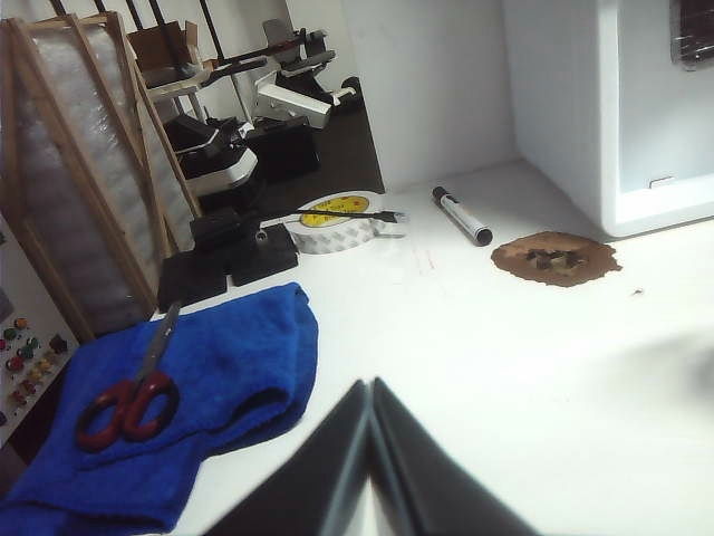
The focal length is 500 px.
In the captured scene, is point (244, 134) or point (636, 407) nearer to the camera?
point (636, 407)

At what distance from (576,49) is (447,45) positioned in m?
0.218

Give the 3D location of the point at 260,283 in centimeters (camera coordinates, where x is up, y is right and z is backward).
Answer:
(-1.4, -11.3, -53.6)

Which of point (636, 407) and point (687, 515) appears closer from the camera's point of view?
point (687, 515)

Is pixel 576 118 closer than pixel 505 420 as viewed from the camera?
No

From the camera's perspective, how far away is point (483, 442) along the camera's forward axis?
29.1cm

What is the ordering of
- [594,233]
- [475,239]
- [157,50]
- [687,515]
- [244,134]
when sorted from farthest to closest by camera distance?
[244,134], [157,50], [475,239], [594,233], [687,515]

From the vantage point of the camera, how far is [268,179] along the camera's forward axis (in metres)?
4.248

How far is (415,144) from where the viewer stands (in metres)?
0.651

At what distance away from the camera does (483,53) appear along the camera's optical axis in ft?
1.966

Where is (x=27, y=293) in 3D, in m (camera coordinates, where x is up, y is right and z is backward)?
(-0.079, -1.169, -1.751)

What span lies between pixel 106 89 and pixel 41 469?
2043mm

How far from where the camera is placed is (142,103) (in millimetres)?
2331

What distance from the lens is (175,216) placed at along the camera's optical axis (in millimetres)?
2526

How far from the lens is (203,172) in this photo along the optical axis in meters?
3.127

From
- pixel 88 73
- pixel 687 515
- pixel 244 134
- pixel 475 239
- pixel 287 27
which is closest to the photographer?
pixel 687 515

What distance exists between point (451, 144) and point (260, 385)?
0.438 meters

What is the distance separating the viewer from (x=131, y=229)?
2067 mm

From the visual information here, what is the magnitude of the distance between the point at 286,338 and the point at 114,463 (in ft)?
0.445

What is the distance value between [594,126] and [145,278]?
2038 millimetres

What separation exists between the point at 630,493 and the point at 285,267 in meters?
0.388

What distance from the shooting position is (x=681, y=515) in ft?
0.755

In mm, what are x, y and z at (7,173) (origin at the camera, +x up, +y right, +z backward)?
(342, -1275, -1799)
